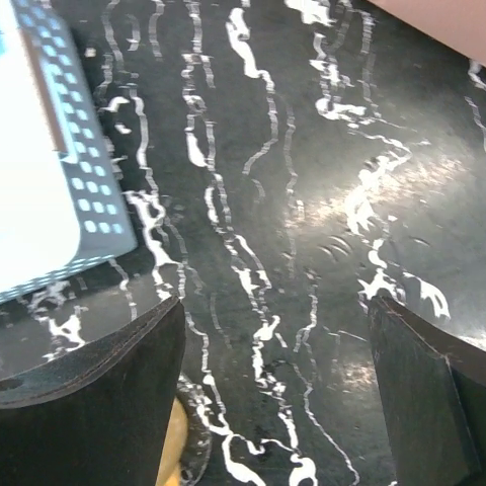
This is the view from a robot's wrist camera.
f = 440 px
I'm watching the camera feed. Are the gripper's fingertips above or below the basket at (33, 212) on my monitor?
below
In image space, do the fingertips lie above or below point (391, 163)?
below
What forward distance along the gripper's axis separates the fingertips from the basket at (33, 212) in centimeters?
16.9
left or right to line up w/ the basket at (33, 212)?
left
